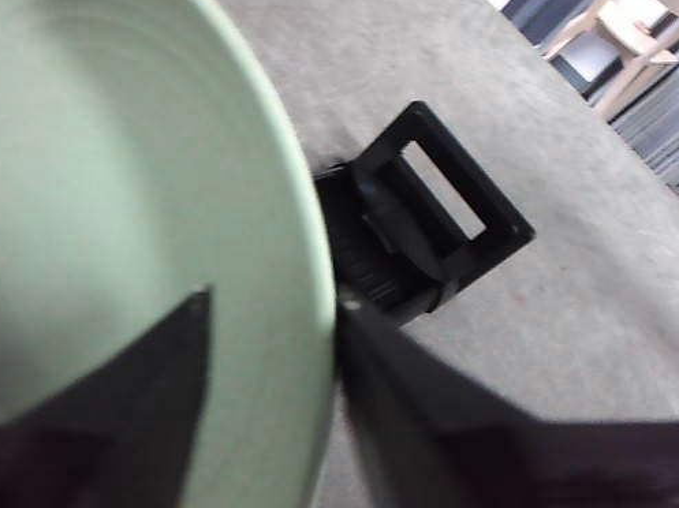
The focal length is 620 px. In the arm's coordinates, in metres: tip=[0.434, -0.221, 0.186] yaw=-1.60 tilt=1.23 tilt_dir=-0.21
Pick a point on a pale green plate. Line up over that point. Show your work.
Pale green plate: at (64, 149)
Spot straight below the gripper: (274, 306)
Offset right in the picture ≈ -0.051 m
Offset up in the picture ≈ 0.074 m
Picture right, in the arm's axes = (cos(yaw), sin(yaw)) = (cos(-1.60), sin(-1.60)) = (-0.029, -1.000)
Picture up, in the arm's axes = (-sin(yaw), cos(yaw)) = (1.000, -0.029)
Move = offset right * picture right + offset up * picture up = -0.051 * (-0.029, -1.000) + 0.074 * (1.000, -0.029) = (0.075, 0.049) m
Target = tip + move = (0.434, -0.221) + (0.075, 0.049) = (0.509, -0.172) m
Length of the move = sqrt(0.075^2 + 0.049^2) = 0.090 m
Lined up before the move (within 0.02 m)? 0.090 >= 0.02, so no
